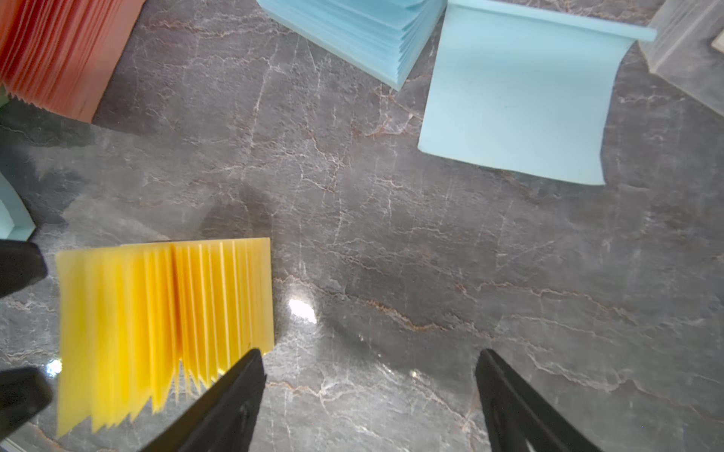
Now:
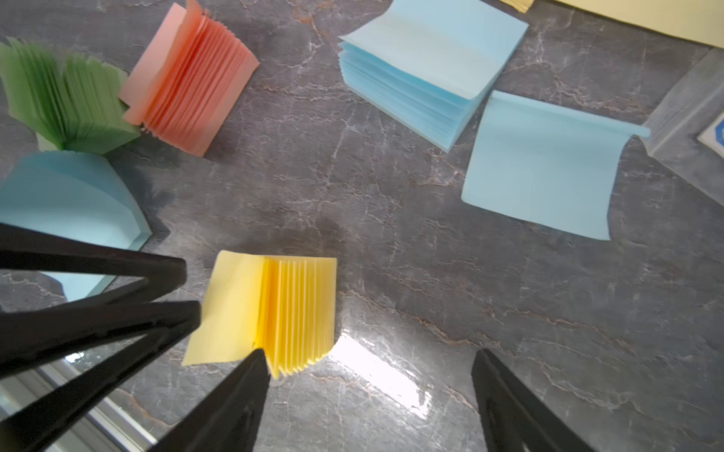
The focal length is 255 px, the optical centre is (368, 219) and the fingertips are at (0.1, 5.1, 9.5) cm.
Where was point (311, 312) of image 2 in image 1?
[240, 307]
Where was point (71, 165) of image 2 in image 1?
out of view
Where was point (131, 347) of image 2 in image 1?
out of view
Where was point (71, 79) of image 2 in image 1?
out of view
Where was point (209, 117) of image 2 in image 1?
[86, 65]
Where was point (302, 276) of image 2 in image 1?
[221, 264]
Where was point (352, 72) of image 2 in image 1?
out of view
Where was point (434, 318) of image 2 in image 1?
[394, 302]
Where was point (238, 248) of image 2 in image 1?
[147, 236]
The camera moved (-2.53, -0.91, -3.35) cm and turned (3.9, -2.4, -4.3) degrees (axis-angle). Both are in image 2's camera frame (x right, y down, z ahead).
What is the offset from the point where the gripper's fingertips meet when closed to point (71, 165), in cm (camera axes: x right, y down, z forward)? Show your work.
Same point in image 1: out of view, so can't triangulate
Depth ≈ 17.5 cm
Right of the camera ≈ -20.5 cm
Down from the camera ≈ -3.4 cm
Offset = (right, down, depth) − fingertips = (-20.5, -3.4, 17.5) − (0.1, 5.1, 9.5) = (-20.6, -8.5, 8.0) cm
Would the fingertips close on that exact spot? no
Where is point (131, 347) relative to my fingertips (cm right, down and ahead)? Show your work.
Same point in image 1: out of view, so can't triangulate
Depth ≈ 10.5 cm
Right of the camera ≈ -9.8 cm
Down from the camera ≈ 4.9 cm
Offset = (right, down, depth) − fingertips = (-9.8, 4.9, 10.5) − (0.1, 5.1, 9.5) = (-9.9, -0.2, 1.0) cm
Would the fingertips close on that exact spot? no
